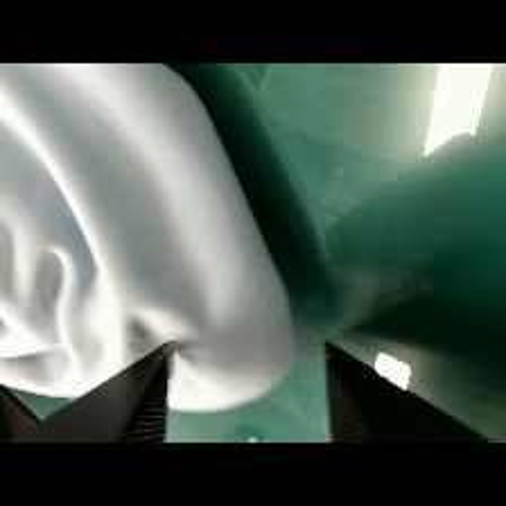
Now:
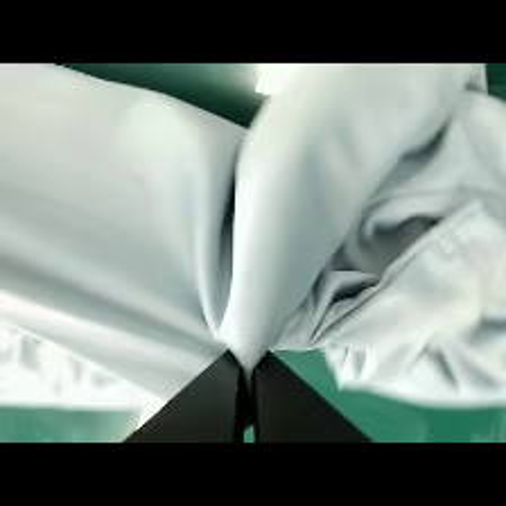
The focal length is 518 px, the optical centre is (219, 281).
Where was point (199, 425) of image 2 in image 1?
on the gripper
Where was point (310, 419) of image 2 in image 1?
on the gripper
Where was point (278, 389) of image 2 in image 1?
on the gripper
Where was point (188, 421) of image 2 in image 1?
on the gripper
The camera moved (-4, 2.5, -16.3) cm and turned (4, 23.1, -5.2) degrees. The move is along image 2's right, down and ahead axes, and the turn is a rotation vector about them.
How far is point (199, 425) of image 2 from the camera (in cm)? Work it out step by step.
In image 1: it moves with the camera, so can't triangulate
Depth ≈ 11.0 cm
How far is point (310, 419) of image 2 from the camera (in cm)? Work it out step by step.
In image 1: it moves with the camera, so can't triangulate
Depth ≈ 11.2 cm
